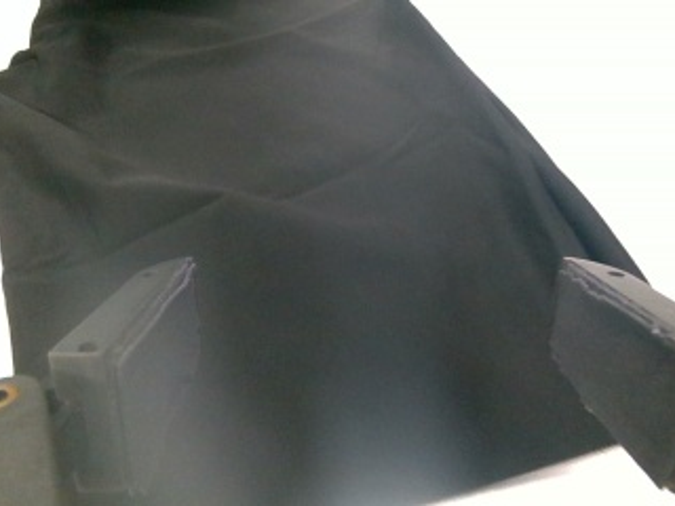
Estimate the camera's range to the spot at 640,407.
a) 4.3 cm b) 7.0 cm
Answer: b
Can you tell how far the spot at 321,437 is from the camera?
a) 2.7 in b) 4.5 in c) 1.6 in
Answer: b
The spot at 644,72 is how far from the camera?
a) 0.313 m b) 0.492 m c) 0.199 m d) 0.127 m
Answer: c
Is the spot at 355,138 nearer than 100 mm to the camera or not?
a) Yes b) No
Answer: b
